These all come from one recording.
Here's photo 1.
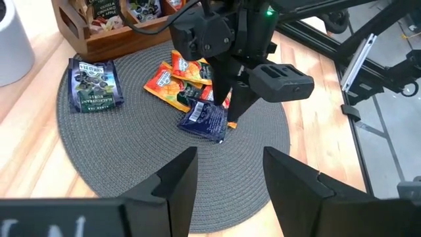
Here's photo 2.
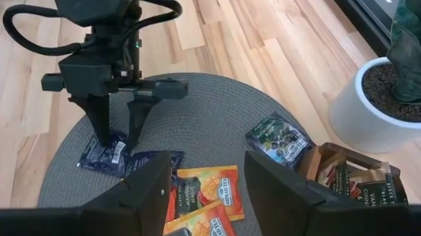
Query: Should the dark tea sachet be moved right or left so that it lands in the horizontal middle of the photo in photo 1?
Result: right
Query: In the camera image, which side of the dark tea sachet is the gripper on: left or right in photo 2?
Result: left
